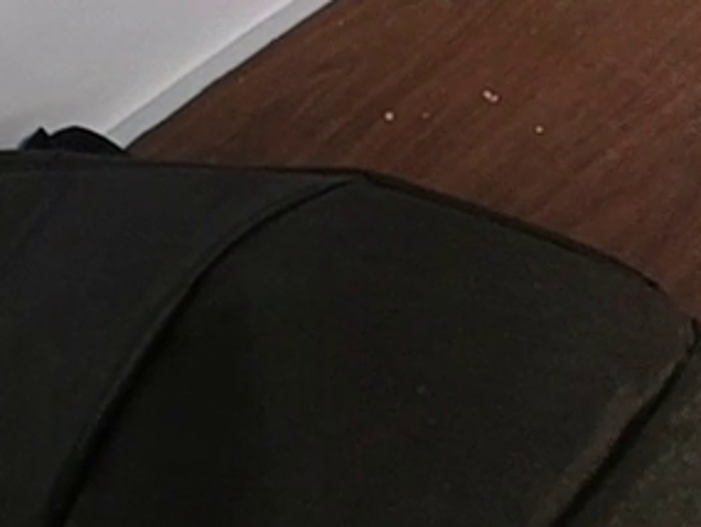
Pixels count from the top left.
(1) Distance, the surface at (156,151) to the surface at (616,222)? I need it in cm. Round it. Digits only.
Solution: 25
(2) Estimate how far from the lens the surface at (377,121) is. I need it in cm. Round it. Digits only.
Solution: 45
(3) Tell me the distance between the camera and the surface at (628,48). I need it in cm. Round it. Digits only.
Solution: 48
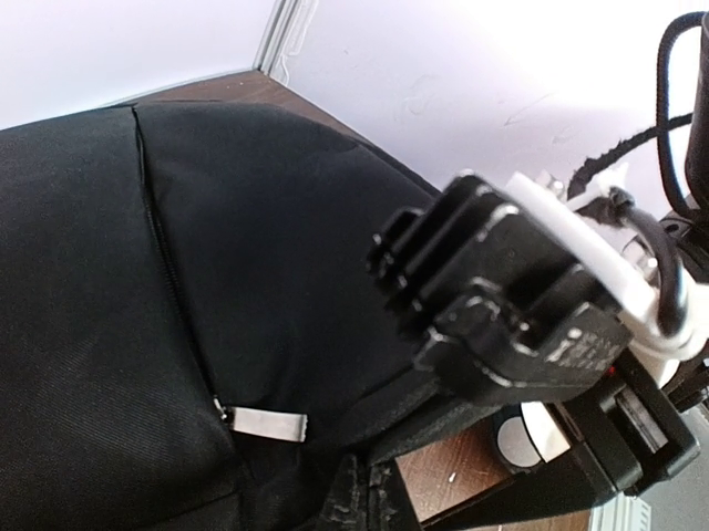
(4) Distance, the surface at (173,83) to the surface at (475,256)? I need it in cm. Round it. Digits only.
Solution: 55
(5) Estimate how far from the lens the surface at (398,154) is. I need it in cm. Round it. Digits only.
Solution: 60
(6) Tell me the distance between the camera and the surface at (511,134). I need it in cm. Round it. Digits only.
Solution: 50
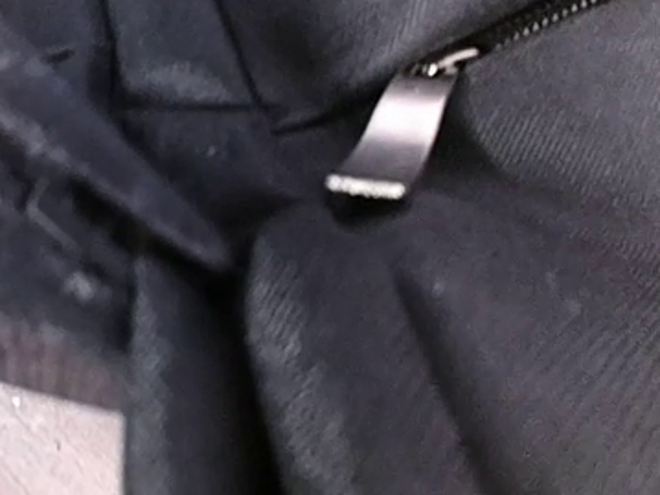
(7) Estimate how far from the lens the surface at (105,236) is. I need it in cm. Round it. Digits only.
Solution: 4
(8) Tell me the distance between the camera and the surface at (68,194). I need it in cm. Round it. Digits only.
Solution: 4
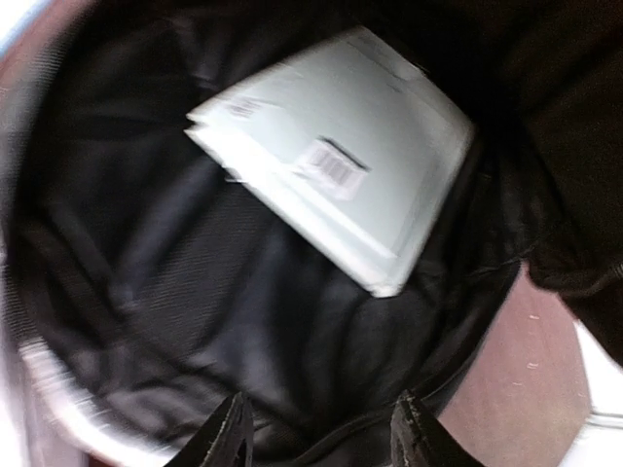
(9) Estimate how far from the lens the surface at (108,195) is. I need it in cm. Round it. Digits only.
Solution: 15
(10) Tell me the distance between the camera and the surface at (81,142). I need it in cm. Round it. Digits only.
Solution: 15
